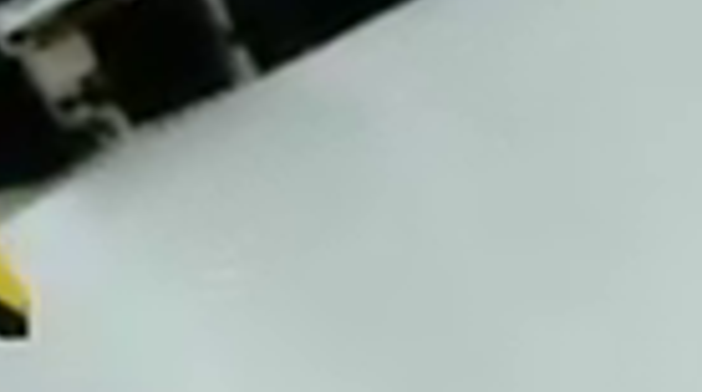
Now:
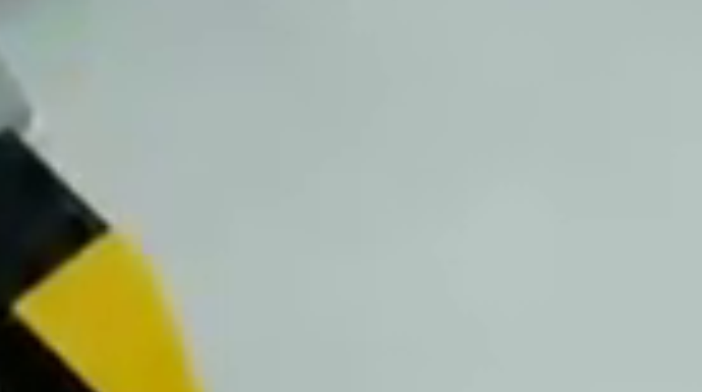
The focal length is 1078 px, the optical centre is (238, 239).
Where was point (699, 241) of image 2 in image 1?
out of view
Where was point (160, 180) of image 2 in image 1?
[514, 289]
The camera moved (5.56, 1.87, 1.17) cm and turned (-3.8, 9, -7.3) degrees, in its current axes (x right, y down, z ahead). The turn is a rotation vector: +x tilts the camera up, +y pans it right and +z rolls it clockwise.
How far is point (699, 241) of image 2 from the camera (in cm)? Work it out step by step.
Match in image 1: out of view, so can't triangulate
Depth by eye ≈ 22.7 cm
